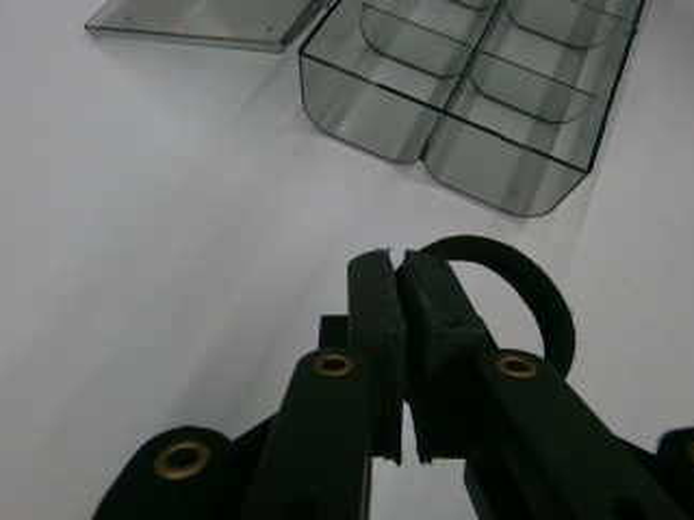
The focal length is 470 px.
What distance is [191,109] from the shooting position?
230mm

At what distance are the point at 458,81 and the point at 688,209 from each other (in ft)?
0.421

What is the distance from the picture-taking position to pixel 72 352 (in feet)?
0.601

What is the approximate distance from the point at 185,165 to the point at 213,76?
0.054m

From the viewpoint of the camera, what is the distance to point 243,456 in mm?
61

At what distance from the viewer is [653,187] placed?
229mm

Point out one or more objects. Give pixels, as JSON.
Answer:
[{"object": "ring", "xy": [536, 295]}]

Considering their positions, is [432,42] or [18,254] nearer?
[18,254]

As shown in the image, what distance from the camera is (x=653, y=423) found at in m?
0.185

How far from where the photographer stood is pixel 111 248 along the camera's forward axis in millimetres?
200

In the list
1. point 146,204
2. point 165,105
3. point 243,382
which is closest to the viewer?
point 243,382

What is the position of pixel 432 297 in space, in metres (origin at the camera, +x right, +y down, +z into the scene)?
(0.016, 0.007, 0.086)

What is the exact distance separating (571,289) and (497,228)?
0.042 metres

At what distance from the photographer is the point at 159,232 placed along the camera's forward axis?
0.204m

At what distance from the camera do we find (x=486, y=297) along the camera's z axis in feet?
0.661

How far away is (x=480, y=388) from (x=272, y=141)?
180mm

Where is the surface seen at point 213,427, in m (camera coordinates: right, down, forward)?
(-0.050, 0.063, 0.176)

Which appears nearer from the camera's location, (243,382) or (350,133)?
(243,382)
